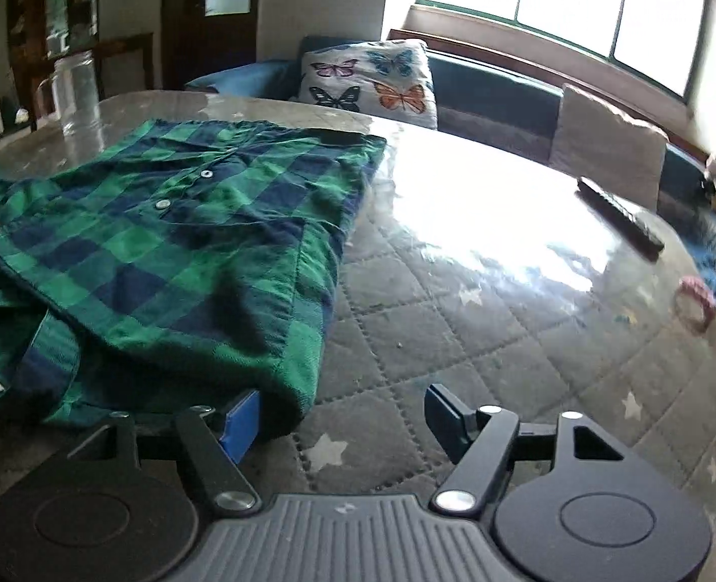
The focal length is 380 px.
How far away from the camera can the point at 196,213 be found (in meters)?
0.297

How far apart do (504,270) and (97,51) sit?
9.430ft

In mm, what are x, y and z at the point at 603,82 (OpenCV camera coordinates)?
(1602, -1361, 1776)

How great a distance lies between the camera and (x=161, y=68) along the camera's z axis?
2.137 meters

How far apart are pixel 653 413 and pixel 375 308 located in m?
0.217

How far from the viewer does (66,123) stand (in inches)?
18.41

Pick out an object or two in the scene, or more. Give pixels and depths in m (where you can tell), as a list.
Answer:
- shirt [168,243]: 0.258 m
- dark remote [619,216]: 0.414 m
- pink ring [696,298]
- butterfly cushion [370,79]: 1.470 m

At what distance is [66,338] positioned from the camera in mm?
168

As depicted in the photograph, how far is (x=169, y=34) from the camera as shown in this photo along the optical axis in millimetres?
2012

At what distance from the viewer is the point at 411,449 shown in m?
0.170

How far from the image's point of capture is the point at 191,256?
0.814 feet

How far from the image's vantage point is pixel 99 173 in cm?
33.6

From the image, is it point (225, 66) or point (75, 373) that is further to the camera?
point (225, 66)

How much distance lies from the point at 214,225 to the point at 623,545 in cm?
29.5

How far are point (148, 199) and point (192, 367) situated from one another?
23.3 cm

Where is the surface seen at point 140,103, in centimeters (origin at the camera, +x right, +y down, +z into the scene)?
(-43.7, -38.7, 60.3)

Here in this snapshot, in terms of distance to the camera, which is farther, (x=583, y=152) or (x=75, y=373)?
(x=583, y=152)

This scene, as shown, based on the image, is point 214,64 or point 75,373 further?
point 214,64
